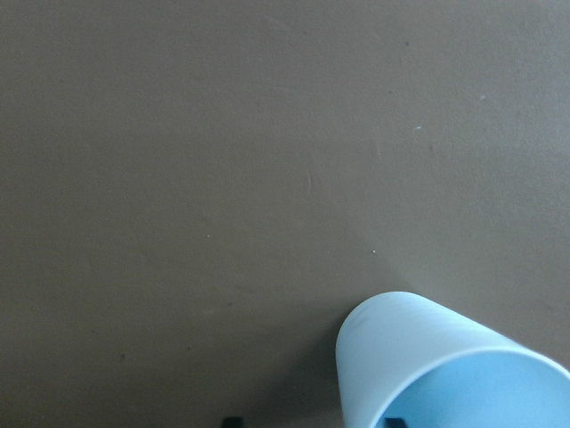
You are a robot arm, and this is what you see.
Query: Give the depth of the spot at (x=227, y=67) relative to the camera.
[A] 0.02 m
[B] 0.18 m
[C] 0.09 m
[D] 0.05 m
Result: [B]
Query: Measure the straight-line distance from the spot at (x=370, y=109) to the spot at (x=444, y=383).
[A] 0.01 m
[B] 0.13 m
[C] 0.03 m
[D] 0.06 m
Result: [B]
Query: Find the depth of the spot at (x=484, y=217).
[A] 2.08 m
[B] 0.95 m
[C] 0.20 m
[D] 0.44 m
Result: [C]
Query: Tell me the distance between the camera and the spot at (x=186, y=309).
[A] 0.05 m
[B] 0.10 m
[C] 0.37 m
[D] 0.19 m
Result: [D]
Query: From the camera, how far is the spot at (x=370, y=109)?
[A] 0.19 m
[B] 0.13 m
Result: [A]
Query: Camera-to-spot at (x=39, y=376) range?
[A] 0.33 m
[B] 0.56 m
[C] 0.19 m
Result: [C]
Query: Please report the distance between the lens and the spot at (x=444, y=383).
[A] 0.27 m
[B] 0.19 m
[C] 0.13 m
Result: [B]
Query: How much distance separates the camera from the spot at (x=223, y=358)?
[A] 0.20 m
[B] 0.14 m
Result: [A]
